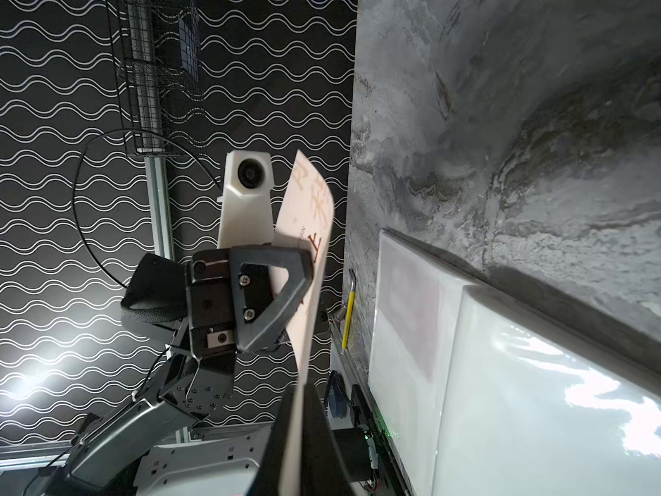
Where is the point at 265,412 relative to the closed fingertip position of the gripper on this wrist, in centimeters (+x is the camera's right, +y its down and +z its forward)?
(-16.9, 36.0, 63.7)

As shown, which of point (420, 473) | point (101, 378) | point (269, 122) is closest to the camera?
point (420, 473)

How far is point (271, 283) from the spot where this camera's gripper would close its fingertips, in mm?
99

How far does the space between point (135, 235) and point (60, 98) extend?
0.871 feet

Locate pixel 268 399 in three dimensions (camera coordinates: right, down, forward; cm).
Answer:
(-16.8, 37.3, 72.6)

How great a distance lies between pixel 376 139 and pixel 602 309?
0.325 metres

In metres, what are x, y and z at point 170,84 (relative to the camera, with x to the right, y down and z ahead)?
(-0.309, -0.293, 0.497)

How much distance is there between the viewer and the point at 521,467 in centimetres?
17.4

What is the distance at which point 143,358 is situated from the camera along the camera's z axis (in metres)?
0.619

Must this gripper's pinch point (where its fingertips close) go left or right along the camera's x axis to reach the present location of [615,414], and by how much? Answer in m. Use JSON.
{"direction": "right", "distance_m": 0.128}

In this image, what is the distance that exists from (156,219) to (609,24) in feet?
2.036

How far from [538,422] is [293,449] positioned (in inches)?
6.29

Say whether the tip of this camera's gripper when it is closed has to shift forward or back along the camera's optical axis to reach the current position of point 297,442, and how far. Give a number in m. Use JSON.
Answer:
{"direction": "back", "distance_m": 0.027}

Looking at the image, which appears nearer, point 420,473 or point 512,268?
point 512,268

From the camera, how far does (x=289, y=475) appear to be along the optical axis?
0.199 feet

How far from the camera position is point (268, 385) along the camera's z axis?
0.716 meters

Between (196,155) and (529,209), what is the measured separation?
557 mm

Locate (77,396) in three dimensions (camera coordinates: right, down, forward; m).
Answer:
(-0.603, 0.330, 0.604)

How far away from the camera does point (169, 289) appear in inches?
9.12

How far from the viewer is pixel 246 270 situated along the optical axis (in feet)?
0.595

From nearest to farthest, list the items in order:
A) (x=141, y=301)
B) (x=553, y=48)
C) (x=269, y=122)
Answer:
(x=553, y=48), (x=141, y=301), (x=269, y=122)

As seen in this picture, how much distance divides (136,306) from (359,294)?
0.363 metres

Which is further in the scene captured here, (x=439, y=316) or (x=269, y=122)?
(x=269, y=122)

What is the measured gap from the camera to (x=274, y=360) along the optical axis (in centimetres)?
70.2

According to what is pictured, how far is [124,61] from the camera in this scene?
17.82 inches

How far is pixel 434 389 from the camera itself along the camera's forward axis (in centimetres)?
26.9

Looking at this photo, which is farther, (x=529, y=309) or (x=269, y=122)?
(x=269, y=122)
